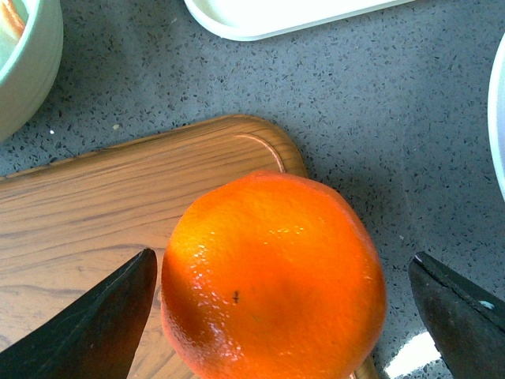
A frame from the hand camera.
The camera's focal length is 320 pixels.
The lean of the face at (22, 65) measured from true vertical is 9 degrees.
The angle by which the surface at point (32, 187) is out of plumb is 85 degrees.
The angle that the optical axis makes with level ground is 79 degrees.
